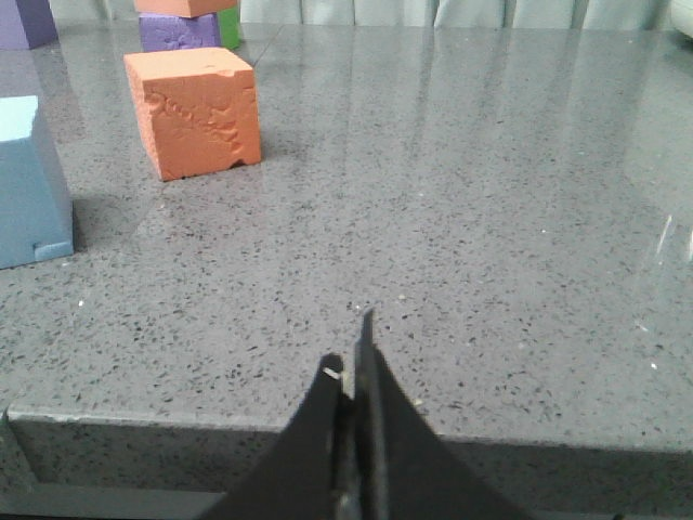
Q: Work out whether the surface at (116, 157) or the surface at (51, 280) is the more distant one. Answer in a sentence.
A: I think the surface at (116, 157).
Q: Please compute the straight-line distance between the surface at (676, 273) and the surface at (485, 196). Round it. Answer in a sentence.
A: I'd say 10cm.
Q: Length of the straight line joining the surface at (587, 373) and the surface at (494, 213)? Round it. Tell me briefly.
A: About 11cm, straight-line.
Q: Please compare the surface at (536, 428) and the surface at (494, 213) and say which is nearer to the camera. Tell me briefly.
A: The surface at (536, 428), by the look of it.
